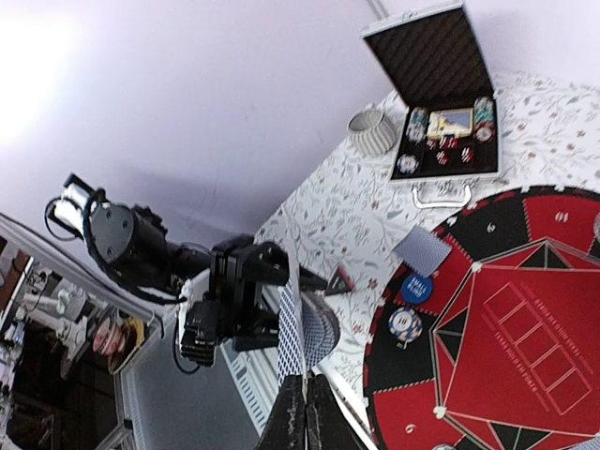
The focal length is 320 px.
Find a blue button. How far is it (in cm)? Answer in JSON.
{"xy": [417, 288], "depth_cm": 44.0}
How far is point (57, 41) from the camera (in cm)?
43.8
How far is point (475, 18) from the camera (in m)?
0.516
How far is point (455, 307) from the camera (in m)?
0.391
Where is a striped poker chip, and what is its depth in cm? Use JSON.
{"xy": [405, 323], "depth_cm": 40.3}
